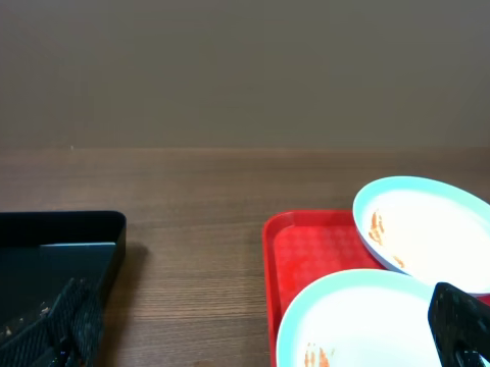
What is the remaining forward travel for the fingers to reach the dirty plate at pixel 435,233?
Options: 266 mm | 1160 mm | 710 mm | 434 mm
266 mm

Lateral offset direction of the dirty plate at pixel 435,233 relative to the TCP: left or right?
Options: right | left
right

